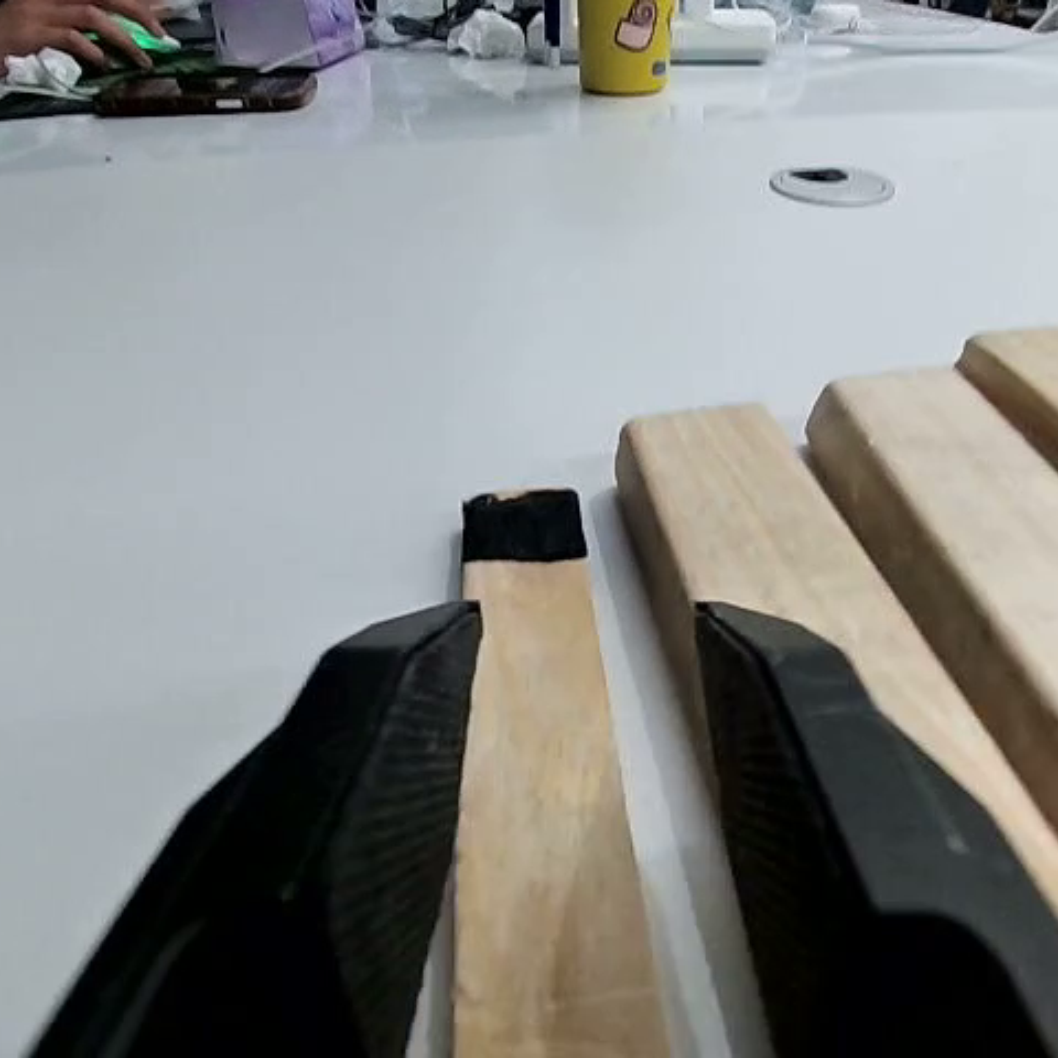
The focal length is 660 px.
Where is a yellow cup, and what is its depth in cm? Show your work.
Pixel: (624, 34)
Endpoints: (580, 47), (668, 47)
Span in pixels = 668 - 580 = 88 px
True span ≈ 6.5 cm
Distance = focal length · true span / span in pixels = 660 · 6.5 / 88 = 48.8 cm
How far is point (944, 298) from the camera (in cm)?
23.7
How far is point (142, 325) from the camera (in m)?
0.231
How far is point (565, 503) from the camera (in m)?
0.145
